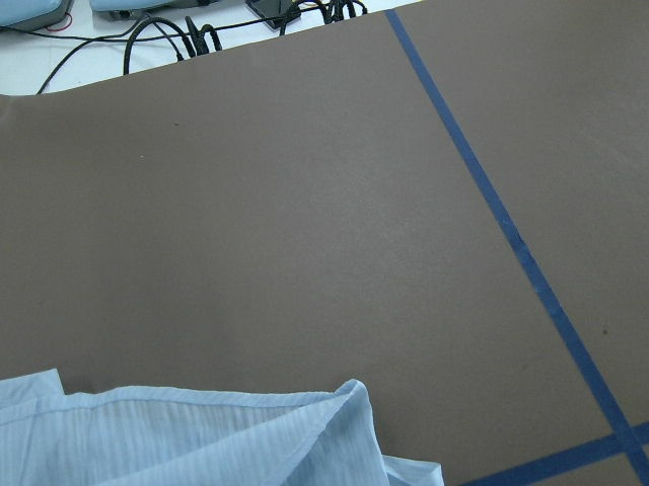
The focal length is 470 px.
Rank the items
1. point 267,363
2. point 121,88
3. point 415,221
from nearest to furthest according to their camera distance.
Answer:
point 267,363 → point 415,221 → point 121,88

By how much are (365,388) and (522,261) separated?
135 mm

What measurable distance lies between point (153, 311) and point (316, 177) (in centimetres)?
15.2

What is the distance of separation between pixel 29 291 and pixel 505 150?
362 millimetres

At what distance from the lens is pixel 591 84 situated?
0.385 meters

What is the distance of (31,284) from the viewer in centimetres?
33.2

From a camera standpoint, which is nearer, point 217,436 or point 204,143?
point 217,436

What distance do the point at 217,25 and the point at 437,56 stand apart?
34.6 centimetres

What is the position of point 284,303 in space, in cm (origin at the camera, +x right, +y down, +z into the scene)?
(-2.7, 4.1, 30.9)

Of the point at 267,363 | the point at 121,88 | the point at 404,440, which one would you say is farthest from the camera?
the point at 121,88

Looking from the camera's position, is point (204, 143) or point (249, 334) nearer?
point (249, 334)

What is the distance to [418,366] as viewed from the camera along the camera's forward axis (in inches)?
11.09

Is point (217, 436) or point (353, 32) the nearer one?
point (217, 436)

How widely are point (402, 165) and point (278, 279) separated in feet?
0.427

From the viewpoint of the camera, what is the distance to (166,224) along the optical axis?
1.143 feet

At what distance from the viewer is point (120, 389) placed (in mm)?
289

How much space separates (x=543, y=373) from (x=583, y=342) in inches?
1.29

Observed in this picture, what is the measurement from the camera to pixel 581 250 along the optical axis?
1.024 ft

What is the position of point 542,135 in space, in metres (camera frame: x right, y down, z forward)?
(0.167, -0.083, 0.363)

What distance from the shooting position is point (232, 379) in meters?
0.287

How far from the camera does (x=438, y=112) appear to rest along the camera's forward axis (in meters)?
0.383

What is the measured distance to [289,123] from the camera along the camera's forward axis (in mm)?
389

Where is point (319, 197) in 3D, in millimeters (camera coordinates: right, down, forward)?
(-4, -33, 350)
